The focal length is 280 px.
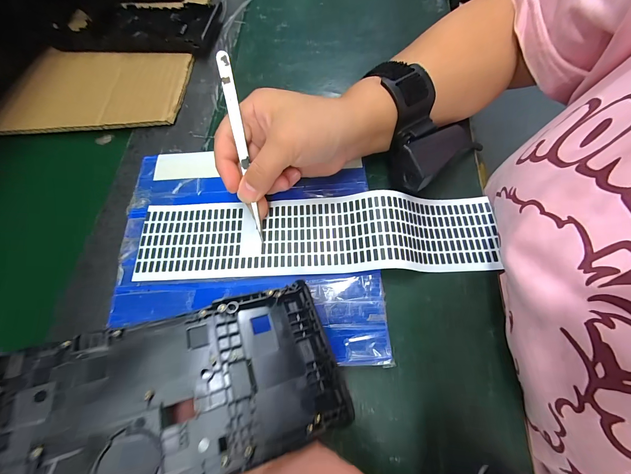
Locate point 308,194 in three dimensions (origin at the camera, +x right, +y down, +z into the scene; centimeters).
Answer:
(-0.6, -3.7, 24.6)

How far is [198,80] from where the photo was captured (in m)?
0.316

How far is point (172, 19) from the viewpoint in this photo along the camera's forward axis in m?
0.342

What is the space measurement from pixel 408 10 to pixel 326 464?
18.60 inches

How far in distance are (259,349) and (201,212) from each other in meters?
0.140

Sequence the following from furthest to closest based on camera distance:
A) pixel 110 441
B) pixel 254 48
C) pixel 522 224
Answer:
1. pixel 254 48
2. pixel 522 224
3. pixel 110 441

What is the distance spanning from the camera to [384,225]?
219 mm

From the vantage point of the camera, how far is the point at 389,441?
18.3 centimetres

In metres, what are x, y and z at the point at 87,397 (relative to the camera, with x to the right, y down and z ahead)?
(-0.097, 0.068, 0.120)

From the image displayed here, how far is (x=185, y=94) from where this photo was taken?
30.6 centimetres

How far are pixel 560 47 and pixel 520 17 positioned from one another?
0.141 ft

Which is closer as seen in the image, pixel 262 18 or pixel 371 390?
pixel 371 390

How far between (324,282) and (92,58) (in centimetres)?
39.2

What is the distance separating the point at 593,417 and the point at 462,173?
190 millimetres

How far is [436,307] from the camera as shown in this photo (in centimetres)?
21.5

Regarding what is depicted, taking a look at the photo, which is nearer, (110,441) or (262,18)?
(110,441)

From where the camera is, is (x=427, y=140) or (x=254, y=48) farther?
(x=254, y=48)

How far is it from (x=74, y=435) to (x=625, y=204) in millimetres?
270

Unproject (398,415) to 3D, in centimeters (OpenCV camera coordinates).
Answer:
(5.5, 11.9, 18.9)

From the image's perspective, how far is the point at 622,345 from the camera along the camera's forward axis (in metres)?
0.120

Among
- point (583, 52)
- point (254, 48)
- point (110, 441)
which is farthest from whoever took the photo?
point (254, 48)

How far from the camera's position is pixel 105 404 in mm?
120

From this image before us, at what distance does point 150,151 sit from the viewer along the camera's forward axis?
0.915 feet
